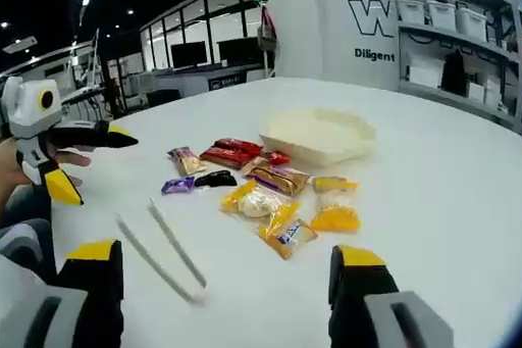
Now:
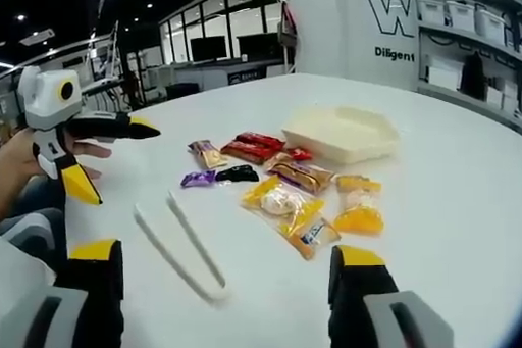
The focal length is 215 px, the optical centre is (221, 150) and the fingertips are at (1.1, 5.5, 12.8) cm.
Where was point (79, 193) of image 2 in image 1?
[63, 196]
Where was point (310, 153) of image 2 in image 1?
[287, 156]
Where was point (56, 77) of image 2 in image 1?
[37, 86]
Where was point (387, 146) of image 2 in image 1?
[365, 146]
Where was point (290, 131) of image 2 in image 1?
[267, 135]
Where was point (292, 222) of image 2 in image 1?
[269, 224]
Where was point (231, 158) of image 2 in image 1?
[210, 164]
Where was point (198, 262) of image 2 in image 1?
[179, 265]
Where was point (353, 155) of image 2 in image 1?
[329, 157]
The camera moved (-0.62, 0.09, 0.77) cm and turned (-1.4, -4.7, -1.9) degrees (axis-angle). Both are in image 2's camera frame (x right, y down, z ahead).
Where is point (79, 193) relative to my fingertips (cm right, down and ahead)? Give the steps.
Match in image 1: (63, 196)
Lens distortion: too large to triangulate
Estimated depth ≈ 16.8 cm
Right of the camera ≈ -13.5 cm
Down from the camera ≈ 4.1 cm
Offset = (right, down, depth) - fingertips = (-13.5, 4.1, 16.8) - (1.1, 5.5, 12.8) = (-14.6, -1.4, 4.0) cm
Between the fingers? no
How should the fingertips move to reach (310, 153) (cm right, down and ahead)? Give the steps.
Match in image 1: (287, 156)
Lens distortion: small
Corrected for the turn = (287, 156) rotated by (1.4, 4.7, 1.9) degrees = (307, 153)
Disparity in x = 307 - 310 = -3 px, too small to triangulate
Estimated depth ≈ 28.5 cm
Right of the camera ≈ 12.4 cm
Down from the camera ≈ 0.5 cm
Offset = (right, down, depth) - fingertips = (12.4, 0.5, 28.5) - (1.1, 5.5, 12.8) = (11.3, -5.0, 15.7) cm
Between the fingers? no
